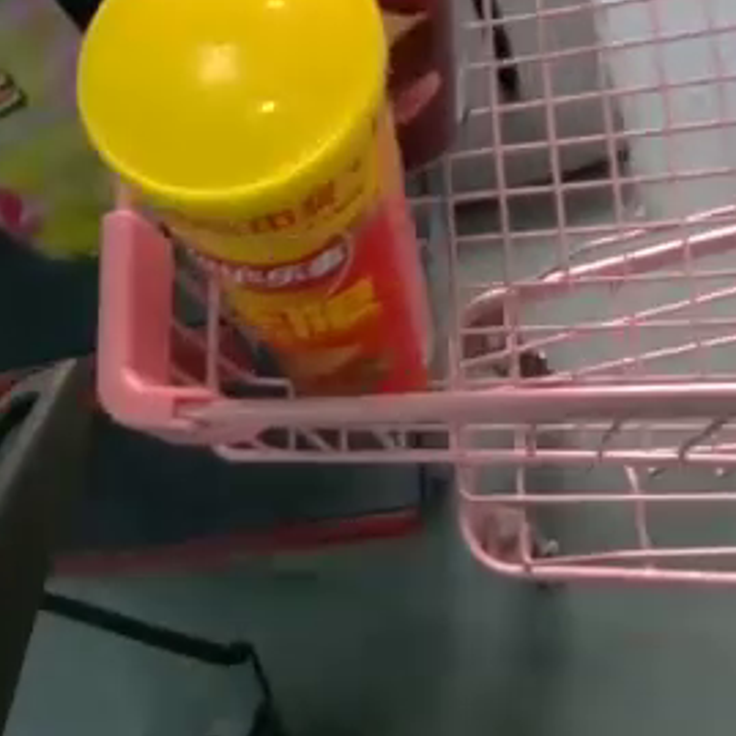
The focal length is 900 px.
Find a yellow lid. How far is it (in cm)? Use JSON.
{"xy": [231, 86], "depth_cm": 18.9}
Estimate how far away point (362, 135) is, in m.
0.193
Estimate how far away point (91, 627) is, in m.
1.092
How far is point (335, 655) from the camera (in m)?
0.997
